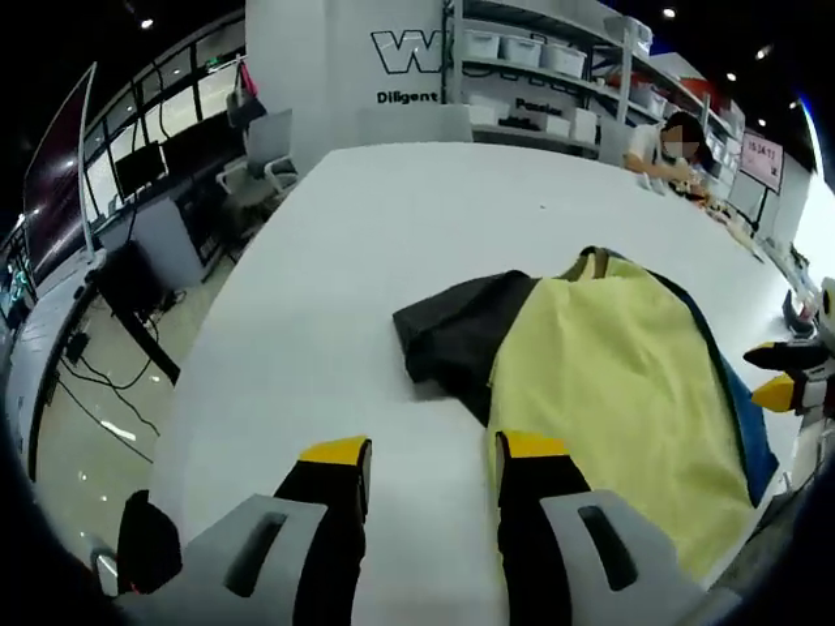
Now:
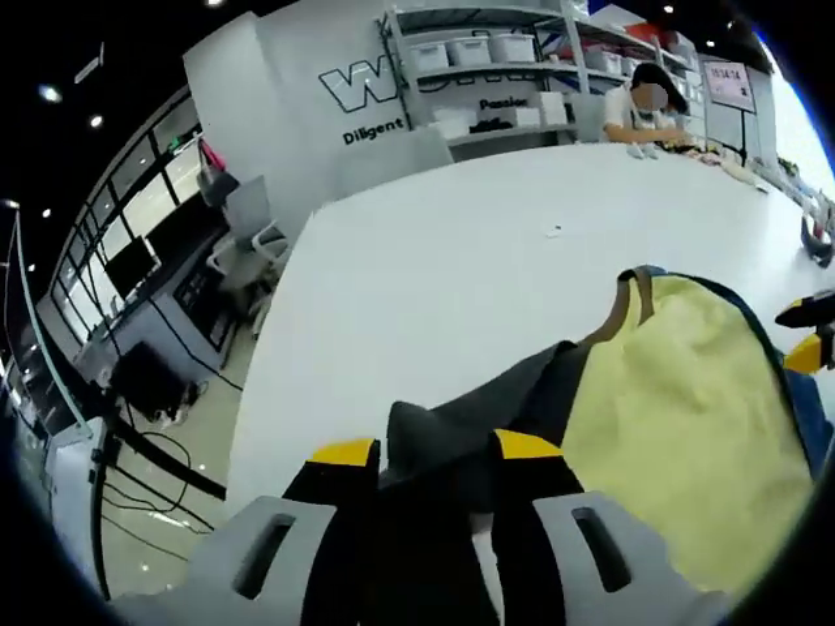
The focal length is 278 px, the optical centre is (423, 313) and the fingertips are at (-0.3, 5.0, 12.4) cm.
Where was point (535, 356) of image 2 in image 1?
[490, 276]
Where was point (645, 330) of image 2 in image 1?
[591, 284]
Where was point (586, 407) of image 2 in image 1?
[530, 318]
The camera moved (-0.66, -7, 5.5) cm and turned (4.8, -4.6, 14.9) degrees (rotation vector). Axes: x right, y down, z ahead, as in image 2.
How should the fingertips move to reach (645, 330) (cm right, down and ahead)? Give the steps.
Same point in image 1: (591, 284)
Lens distortion: too large to triangulate
Estimated depth ~ 18.0 cm
Right of the camera ~ 18.9 cm
Down from the camera ~ 1.5 cm
From the fingertips = (right, down, depth) - fingertips = (18.9, 1.5, 18.0) - (-0.3, 5.0, 12.4) = (19.2, -3.5, 5.6) cm
Between the fingers? no
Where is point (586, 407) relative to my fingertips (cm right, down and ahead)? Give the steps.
Same point in image 1: (530, 318)
Lens distortion: too large to triangulate
Estimated depth ~ 16.6 cm
Right of the camera ~ 11.7 cm
Down from the camera ~ 6.8 cm
From the fingertips = (right, down, depth) - fingertips = (11.7, 6.8, 16.6) - (-0.3, 5.0, 12.4) = (12.0, 1.8, 4.2) cm
Between the fingers? no
